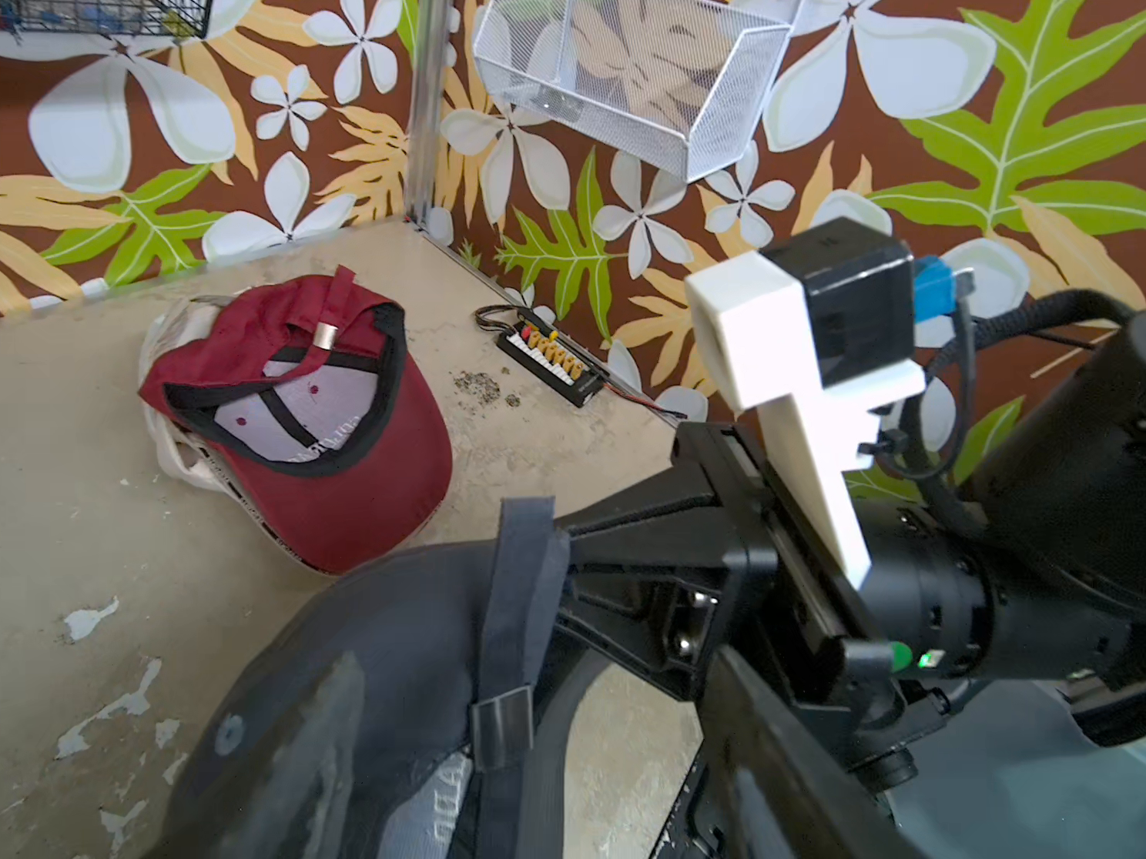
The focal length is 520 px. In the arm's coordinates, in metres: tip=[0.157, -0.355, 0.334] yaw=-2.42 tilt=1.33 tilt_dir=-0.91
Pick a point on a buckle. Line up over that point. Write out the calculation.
Buckle: pixel (500, 723)
Where the gripper would land: (461, 807)
Gap right in the image ≈ 0.005 m
Gap up in the image ≈ 0.014 m
Image right, in the arm's axes = (cos(yaw), sin(yaw)) = (cos(-2.42), sin(-2.42)) = (-0.751, -0.661)
Image up, in the arm's axes = (-sin(yaw), cos(yaw)) = (0.661, -0.751)
Move = gap right * image right + gap up * image up = 0.005 * (-0.751, -0.661) + 0.014 * (0.661, -0.751) = (0.005, -0.014) m
Target = tip + move = (0.157, -0.355) + (0.005, -0.014) = (0.162, -0.369) m
Distance to move = sqrt(0.005^2 + (-0.014)^2) = 0.015 m
Lined up before the move (within 0.02 m)? 0.015 < 0.02, so yes
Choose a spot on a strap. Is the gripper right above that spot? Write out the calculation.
Strap: pixel (514, 576)
Where the gripper would land: (461, 807)
Gap right in the image ≈ 0.003 m
Gap up in the image ≈ 0.043 m
Image right, in the arm's axes = (cos(yaw), sin(yaw)) = (cos(-2.42), sin(-2.42)) = (-0.751, -0.661)
Image up, in the arm's axes = (-sin(yaw), cos(yaw)) = (0.661, -0.751)
Move = gap right * image right + gap up * image up = 0.003 * (-0.751, -0.661) + 0.043 * (0.661, -0.751) = (0.026, -0.034) m
Target = tip + move = (0.157, -0.355) + (0.026, -0.034) = (0.183, -0.389) m
Distance to move = sqrt(0.026^2 + (-0.034)^2) = 0.043 m
Lined up (within 0.02 m)? 0.043 >= 0.02, so no
